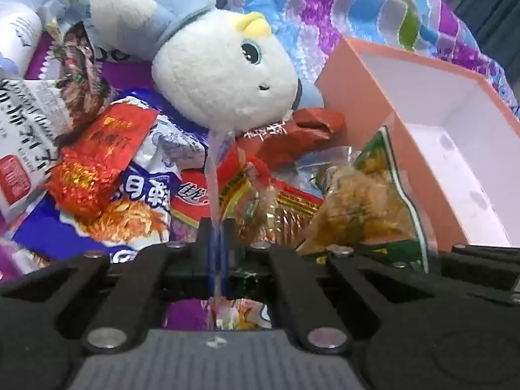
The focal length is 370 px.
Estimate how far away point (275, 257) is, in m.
0.100
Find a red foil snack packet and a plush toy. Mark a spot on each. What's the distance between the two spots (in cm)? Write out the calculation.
Red foil snack packet: at (84, 181), depth ~ 25.5 cm
Plush toy: at (220, 66), depth ~ 30.2 cm
Offset in the image plane ~ 13.2 cm
Depth offset = 30.2 - 25.5 = 4.7 cm
Straight-line distance = sqrt(offset in the image plane**2 + depth offset**2) = sqrt(13.2**2 + 4.7**2) = 14.0 cm
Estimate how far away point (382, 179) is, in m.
0.201
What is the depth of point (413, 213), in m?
0.174
